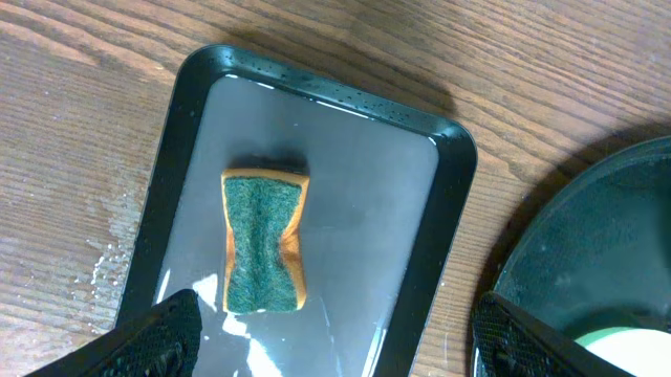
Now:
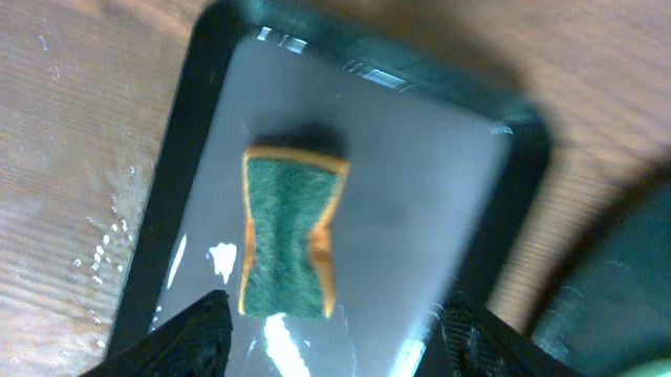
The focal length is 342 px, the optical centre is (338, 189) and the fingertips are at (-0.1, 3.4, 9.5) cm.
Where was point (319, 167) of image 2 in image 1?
[285, 181]
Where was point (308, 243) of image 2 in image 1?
[279, 246]
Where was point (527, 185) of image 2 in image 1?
[460, 188]
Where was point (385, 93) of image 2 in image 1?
[337, 116]
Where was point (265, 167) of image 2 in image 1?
[239, 184]
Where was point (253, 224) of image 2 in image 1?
[231, 233]
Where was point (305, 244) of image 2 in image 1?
[277, 247]
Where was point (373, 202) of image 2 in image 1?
[333, 209]
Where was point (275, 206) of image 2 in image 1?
[249, 216]
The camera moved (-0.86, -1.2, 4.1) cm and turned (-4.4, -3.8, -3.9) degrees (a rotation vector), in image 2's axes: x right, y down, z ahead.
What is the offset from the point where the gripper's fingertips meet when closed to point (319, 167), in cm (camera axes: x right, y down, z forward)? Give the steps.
Same point in image 1: (285, 181)
Lens distortion: small, but there's too little parallax to triangulate reliably
Depth by eye ≈ 17.5 cm
Right of the camera = (x - centre x) · depth / focal length = (319 - 338) · 17.5 / 342 = -1.0 cm
Down from the camera = (y - centre y) · depth / focal length = (167 - 189) · 17.5 / 342 = -1.1 cm
From the fingertips = (right, down, depth) - fingertips = (-1.0, -1.1, 17.5) - (-0.1, 3.4, 9.5) = (-0.9, -4.5, 8.0) cm
Would closing now pinch that exact spot? no
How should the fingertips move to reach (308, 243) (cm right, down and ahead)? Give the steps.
Same point in image 1: (279, 246)
Lens distortion: small
Corrected for the turn = (279, 246) rotated by (4.4, 3.8, 3.9) degrees = (300, 216)
Parallax in y = 216 - 243 = -27 px
Pixels from centre = 216 - 189 = 27 px
Depth = (focal length · move down - pixels from centre · move ahead) / parallax = (342 · (-1.2) - 27 · 4.1) / (-27) = (-410.4 - 110.7) / (-27) = -521.1 / (-27) = 19.3 cm
Right of the camera = (x - centre x) · depth / focal length = (308 - 338) · 19.3 / 342 = -1.7 cm
Down from the camera = (y - centre y) · depth / focal length = (243 - 189) · 19.3 / 342 = 3.0 cm
From the fingertips = (right, down, depth) - fingertips = (-1.7, 3.0, 19.3) - (-0.1, 3.4, 9.5) = (-1.6, -0.4, 9.8) cm
Would closing now pinch that exact spot? no
